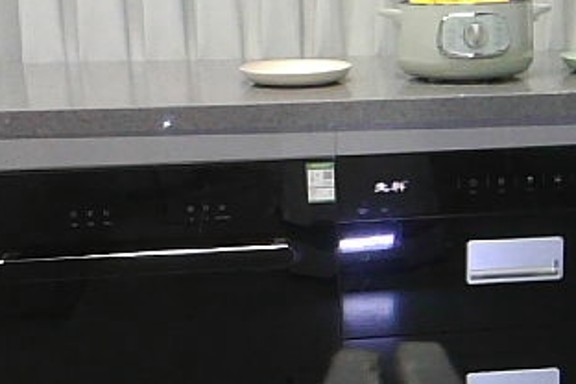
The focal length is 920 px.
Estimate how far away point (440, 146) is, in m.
1.453
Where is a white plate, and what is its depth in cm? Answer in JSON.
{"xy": [283, 71], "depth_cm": 165.1}
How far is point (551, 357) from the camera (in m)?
1.571
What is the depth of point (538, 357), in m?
1.568
